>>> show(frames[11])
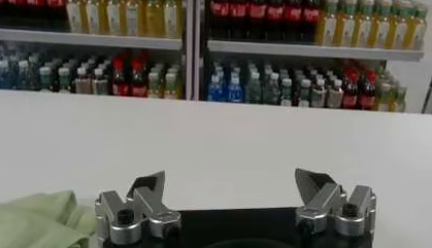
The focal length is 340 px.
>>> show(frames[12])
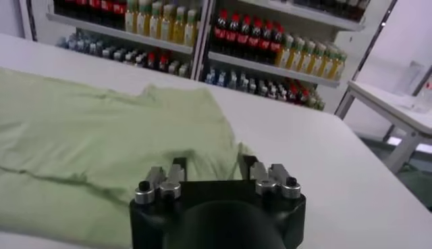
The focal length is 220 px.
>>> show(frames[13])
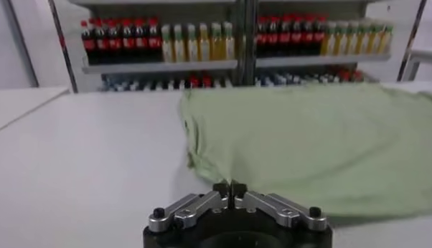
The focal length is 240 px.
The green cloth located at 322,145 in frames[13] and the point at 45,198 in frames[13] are 0.4 m apart.
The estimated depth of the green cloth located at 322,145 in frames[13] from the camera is 0.4 m.
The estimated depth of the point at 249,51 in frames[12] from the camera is 1.4 m.
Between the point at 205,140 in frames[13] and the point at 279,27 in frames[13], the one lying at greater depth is the point at 279,27 in frames[13].
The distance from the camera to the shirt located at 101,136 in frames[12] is 0.3 m.
